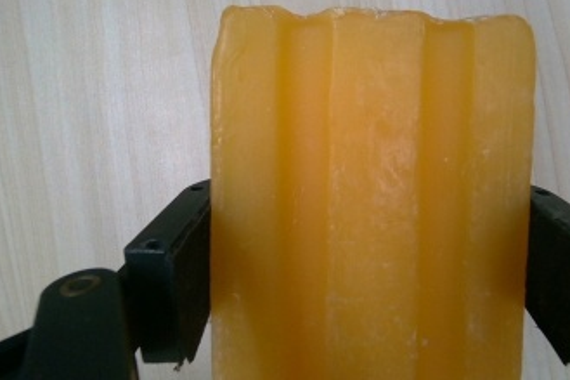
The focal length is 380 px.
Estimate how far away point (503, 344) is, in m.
0.08
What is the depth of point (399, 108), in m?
0.08
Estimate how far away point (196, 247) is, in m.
0.07
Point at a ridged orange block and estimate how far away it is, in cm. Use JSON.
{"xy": [373, 181], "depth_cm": 7.6}
